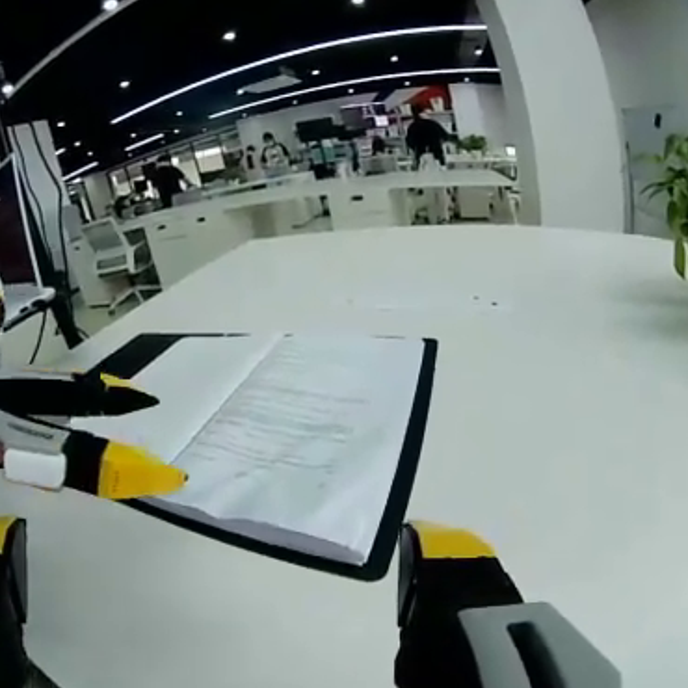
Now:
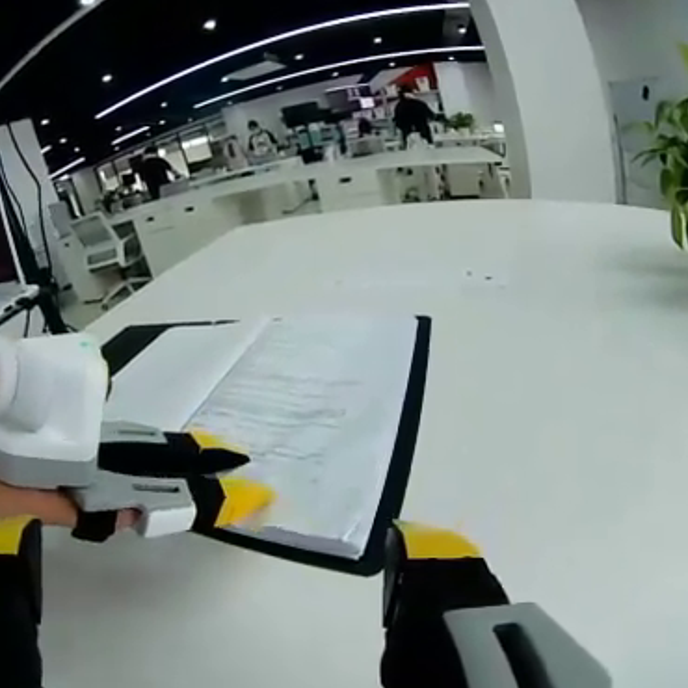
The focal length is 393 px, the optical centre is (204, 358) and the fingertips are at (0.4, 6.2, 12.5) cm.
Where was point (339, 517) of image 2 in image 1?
[345, 525]
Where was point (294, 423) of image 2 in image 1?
[303, 434]
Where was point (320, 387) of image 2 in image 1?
[330, 403]
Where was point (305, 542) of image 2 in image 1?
[313, 547]
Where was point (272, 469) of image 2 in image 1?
[281, 476]
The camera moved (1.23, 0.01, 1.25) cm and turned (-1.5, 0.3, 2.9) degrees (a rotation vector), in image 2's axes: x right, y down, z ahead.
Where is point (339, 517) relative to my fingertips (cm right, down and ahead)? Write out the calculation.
In image 1: (345, 525)
Lens distortion: too large to triangulate
Estimated depth: about 21.5 cm
Right of the camera: about 8.2 cm
Down from the camera: about 9.7 cm
Offset = (right, down, depth) - fingertips = (8.2, 9.7, 21.5) - (0.4, 6.2, 12.5) = (7.8, 3.5, 9.0) cm
If I closed now, would that point be between the fingertips? no
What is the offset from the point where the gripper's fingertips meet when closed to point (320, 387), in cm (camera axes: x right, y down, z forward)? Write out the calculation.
In image 1: (330, 403)
Lens distortion: small
Without the rotation = (330, 403) rotated by (1.5, -0.3, -2.9) degrees = (329, 386)
Parallax in x = 329 - 320 = 9 px, too small to triangulate
Estimated depth: about 34.2 cm
Right of the camera: about 10.4 cm
Down from the camera: about 2.6 cm
Offset = (right, down, depth) - fingertips = (10.4, 2.6, 34.2) - (0.4, 6.2, 12.5) = (10.0, -3.6, 21.7) cm
If I closed now, would that point be between the fingertips? no
